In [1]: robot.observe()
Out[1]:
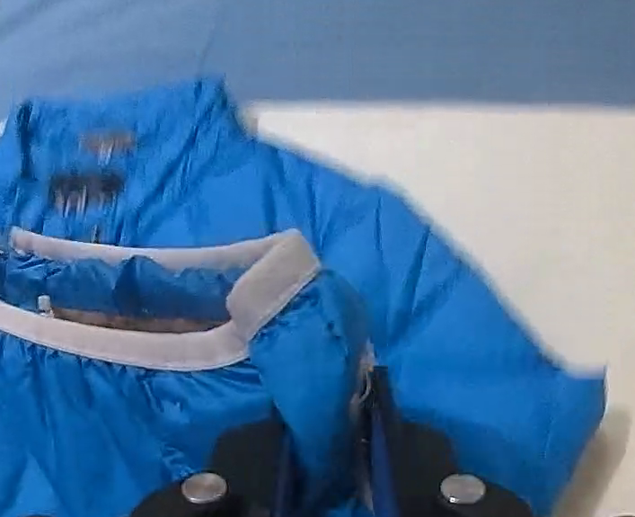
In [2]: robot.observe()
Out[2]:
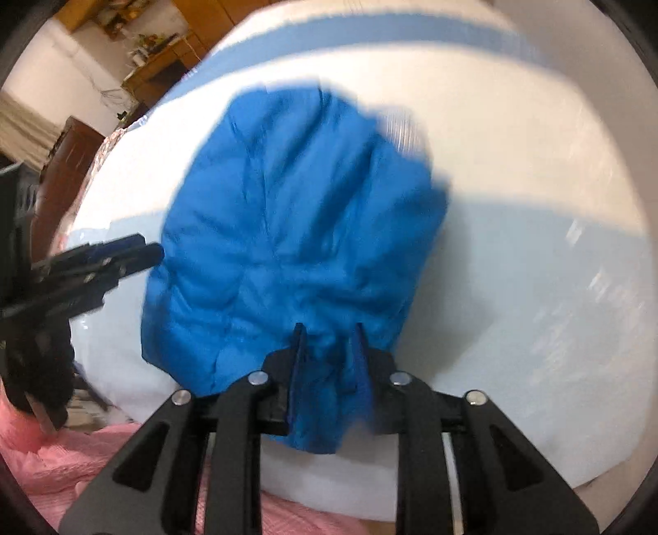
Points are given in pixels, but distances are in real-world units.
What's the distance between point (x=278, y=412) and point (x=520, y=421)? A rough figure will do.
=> Roughly 22 centimetres
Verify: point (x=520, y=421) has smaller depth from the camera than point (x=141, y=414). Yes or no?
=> Yes
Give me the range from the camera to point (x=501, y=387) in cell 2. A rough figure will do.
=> Roughly 16 centimetres
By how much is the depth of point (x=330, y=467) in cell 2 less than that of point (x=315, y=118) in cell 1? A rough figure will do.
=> 12 centimetres
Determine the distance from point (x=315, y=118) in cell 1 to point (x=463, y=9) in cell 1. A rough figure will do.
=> Roughly 12 centimetres
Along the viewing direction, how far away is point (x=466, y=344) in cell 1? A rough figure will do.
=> Roughly 21 centimetres
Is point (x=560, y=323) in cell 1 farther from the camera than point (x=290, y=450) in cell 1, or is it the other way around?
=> Point (x=560, y=323) in cell 1
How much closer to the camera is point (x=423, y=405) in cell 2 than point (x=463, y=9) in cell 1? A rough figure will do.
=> 24 centimetres
